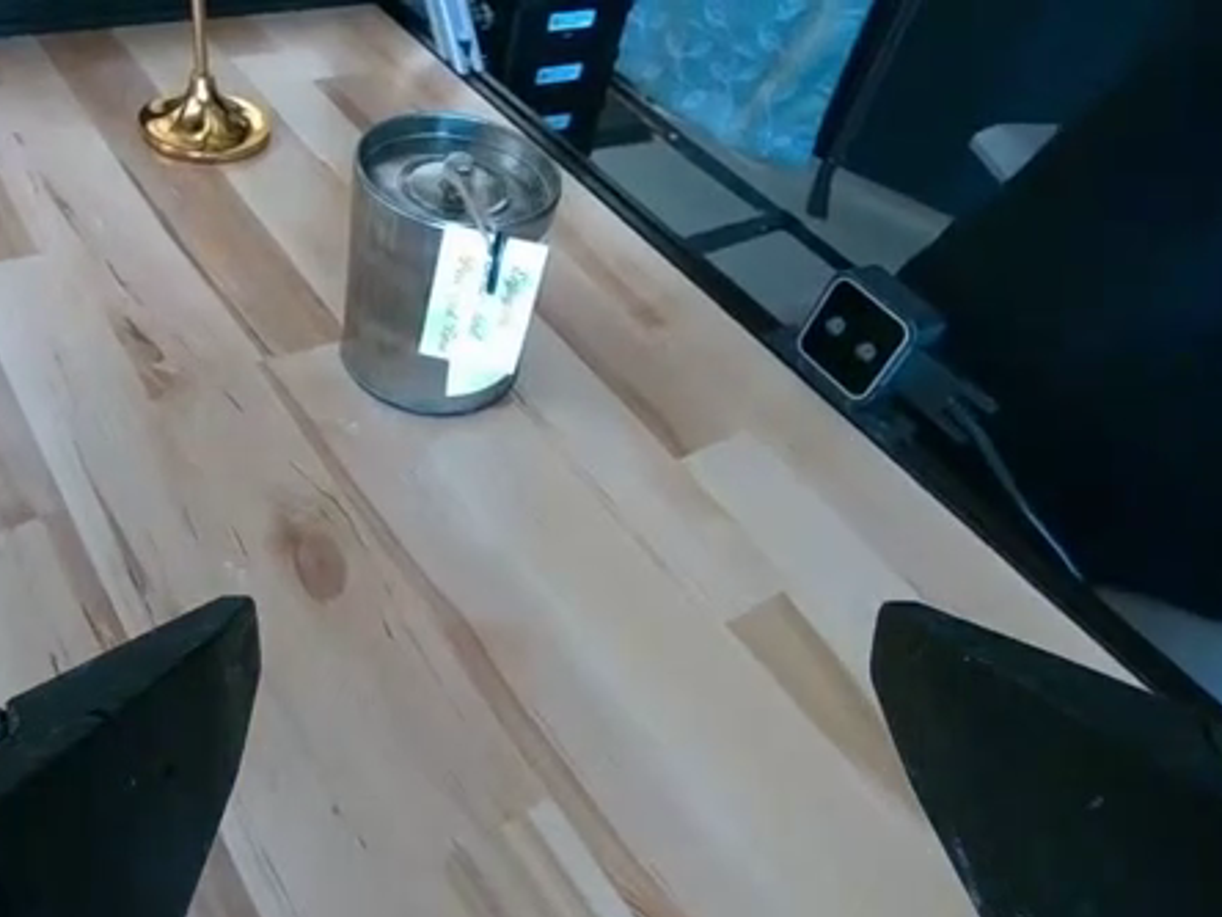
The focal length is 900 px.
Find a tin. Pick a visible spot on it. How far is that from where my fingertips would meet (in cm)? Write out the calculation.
Where the fingertips would meet: pixel (575, 659), depth ≈ 11.0 cm
Tin: pixel (449, 262), depth ≈ 30.9 cm
Forward = object depth − fingertip depth = 30.9 − 11.0 = 19.9 cm
Right of the fingertips ≈ -2.5 cm
Down from the fingertips ≈ -10.2 cm
Total distance = √(forward² + right² + down²) = √(19.9² + (-2.5)² + (-10.2)²) = 22.5 cm
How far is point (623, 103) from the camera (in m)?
2.658
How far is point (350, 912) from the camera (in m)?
0.242
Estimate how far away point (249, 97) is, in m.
0.516
